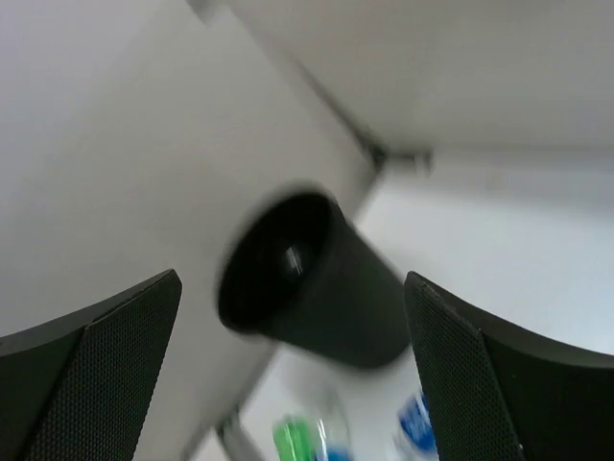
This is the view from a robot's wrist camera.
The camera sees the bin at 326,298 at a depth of 18 inches.
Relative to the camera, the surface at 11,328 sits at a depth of 23 inches.
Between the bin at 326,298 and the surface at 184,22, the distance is 20 inches.
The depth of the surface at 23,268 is 23 inches.
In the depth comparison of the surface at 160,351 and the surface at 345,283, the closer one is the surface at 160,351.
